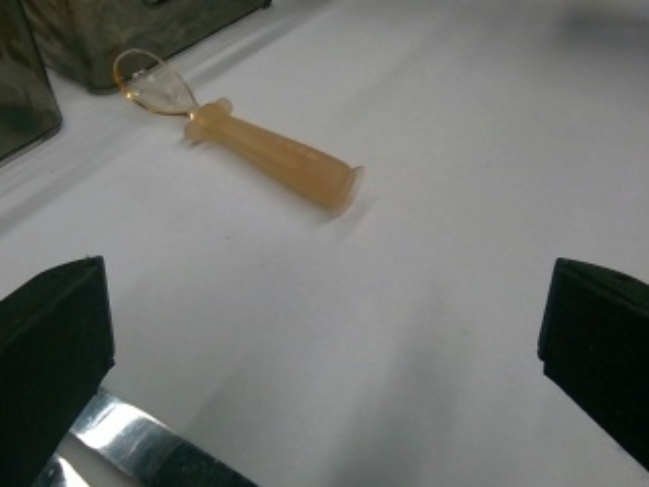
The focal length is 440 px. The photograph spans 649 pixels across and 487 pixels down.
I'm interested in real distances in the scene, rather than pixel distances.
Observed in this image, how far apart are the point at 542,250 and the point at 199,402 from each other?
0.460ft

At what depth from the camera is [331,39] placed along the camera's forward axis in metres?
0.270

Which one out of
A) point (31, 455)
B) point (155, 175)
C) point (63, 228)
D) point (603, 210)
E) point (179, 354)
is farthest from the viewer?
point (603, 210)

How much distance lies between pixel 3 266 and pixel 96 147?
0.066m

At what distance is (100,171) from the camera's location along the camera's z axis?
0.173 m

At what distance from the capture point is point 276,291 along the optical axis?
15.0 centimetres

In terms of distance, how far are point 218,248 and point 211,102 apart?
78 millimetres

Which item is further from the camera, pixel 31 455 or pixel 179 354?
pixel 179 354

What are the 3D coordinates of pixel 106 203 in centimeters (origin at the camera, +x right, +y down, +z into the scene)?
(-8.4, -1.5, 16.3)

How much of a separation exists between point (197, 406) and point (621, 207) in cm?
19.5

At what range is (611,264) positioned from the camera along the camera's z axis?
0.593 feet

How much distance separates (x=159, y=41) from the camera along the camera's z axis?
217 mm

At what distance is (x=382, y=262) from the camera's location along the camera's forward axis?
164mm

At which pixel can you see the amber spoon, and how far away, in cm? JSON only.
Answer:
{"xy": [262, 153], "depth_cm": 17.9}

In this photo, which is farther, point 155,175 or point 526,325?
point 155,175

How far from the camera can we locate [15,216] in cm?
15.3

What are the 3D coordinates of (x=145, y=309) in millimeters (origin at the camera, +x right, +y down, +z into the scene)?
(-58, 21, 138)

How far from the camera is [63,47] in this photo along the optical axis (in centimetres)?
19.4
